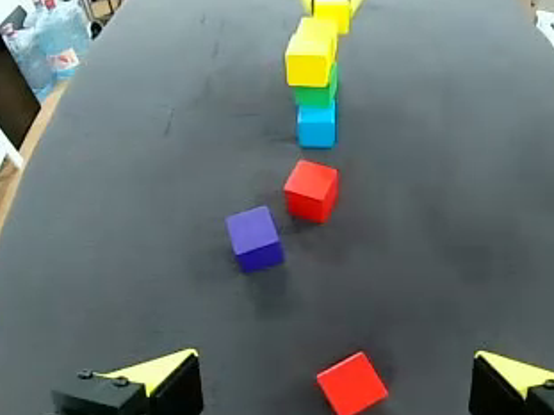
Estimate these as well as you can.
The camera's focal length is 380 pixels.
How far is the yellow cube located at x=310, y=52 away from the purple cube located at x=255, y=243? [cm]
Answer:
14 centimeters.
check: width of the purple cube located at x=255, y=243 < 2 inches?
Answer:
Yes.
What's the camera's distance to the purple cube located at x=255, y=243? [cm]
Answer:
24 centimeters.
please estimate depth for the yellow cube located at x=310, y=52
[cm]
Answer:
25 centimeters.
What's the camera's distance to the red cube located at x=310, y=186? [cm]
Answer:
26 centimeters.
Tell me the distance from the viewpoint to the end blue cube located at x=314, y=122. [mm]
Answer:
297 millimeters.
